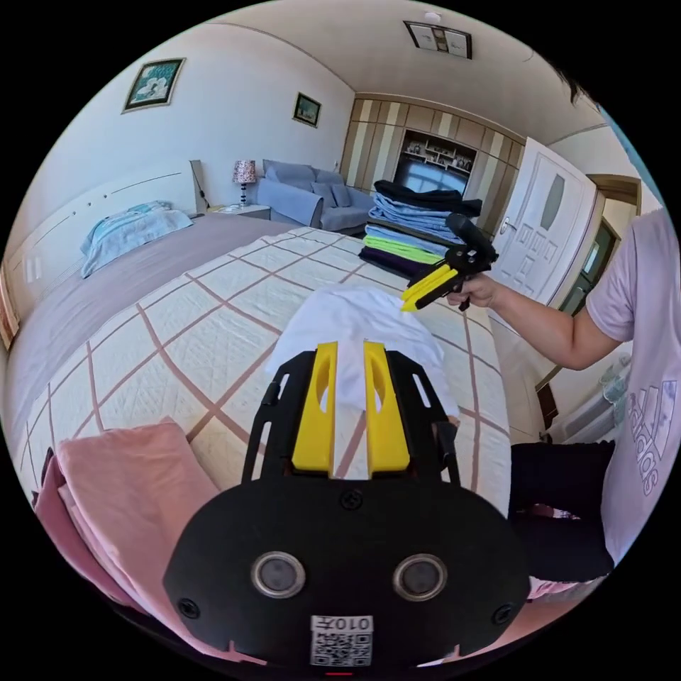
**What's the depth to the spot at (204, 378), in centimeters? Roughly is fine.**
26 cm

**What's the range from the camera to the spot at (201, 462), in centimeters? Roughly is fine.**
18 cm

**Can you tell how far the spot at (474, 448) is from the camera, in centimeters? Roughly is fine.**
24 cm

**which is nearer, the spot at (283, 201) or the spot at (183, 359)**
the spot at (183, 359)

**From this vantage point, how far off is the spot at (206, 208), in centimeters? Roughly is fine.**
125 cm

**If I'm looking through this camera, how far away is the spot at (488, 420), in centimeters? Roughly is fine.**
28 cm

